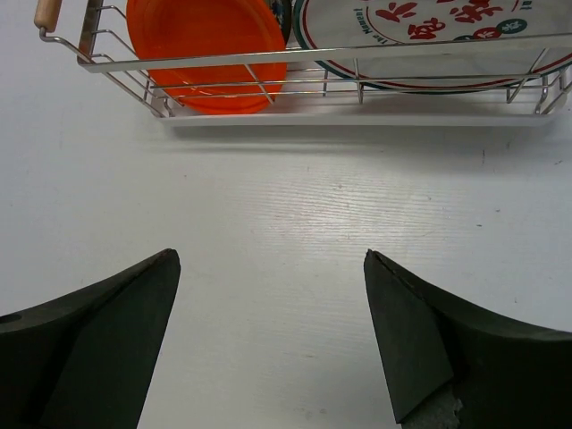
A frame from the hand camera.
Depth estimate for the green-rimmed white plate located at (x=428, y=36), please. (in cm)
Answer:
Approximately 25.9 centimetres.
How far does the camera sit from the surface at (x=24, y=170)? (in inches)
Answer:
Approximately 19.5 inches.
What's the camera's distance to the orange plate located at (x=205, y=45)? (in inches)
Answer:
Approximately 12.7 inches.
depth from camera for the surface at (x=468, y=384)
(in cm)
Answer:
Approximately 6.6 centimetres.
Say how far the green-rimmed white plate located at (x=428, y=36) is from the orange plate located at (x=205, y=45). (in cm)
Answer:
Approximately 19.3 centimetres.
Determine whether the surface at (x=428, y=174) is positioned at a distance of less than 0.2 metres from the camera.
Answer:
Nope.
